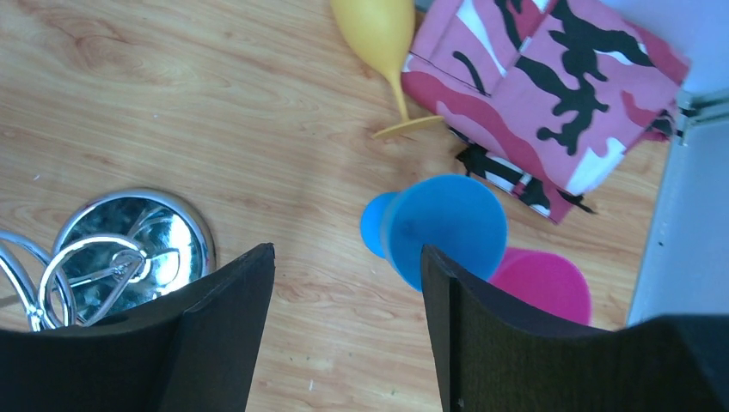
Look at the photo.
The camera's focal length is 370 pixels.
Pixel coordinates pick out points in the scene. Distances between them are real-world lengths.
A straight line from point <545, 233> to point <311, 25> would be 35.9 centimeters long.
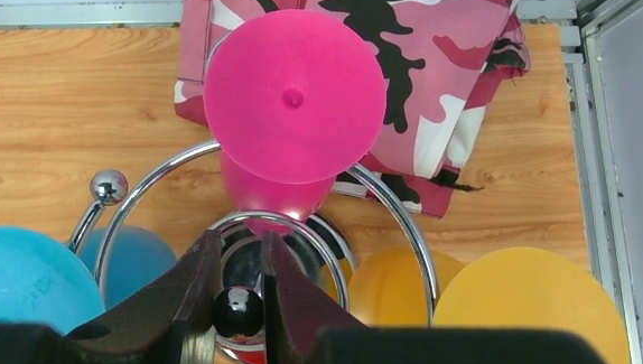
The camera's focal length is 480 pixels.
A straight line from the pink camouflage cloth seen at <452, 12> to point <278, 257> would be 33.3 centimeters long.
